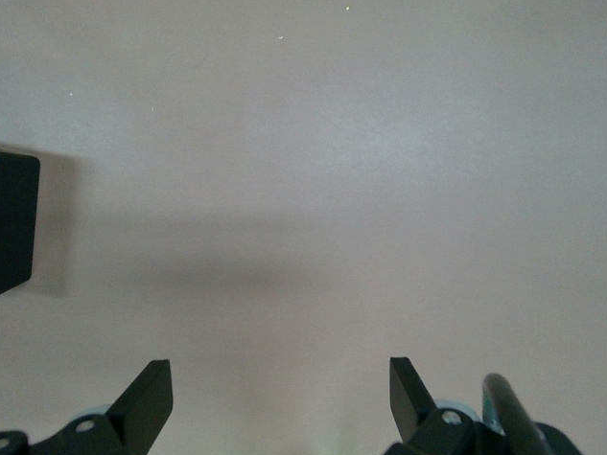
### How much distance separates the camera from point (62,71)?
24 in.

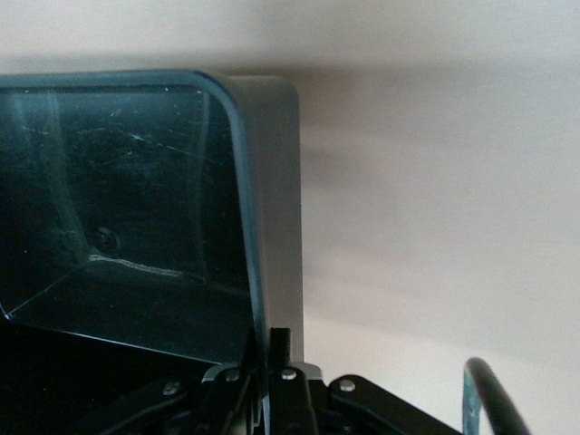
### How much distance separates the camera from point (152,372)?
11 in.

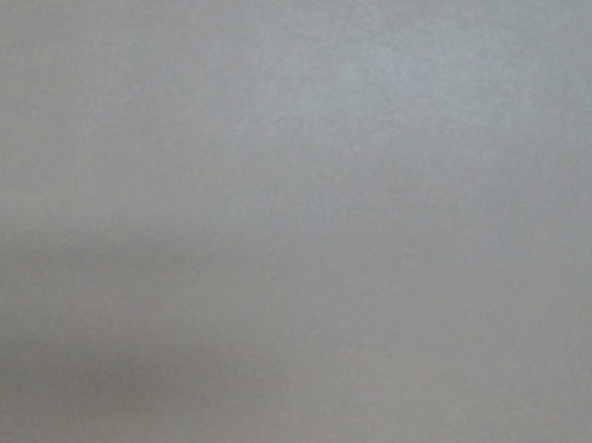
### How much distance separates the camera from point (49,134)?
24 in.

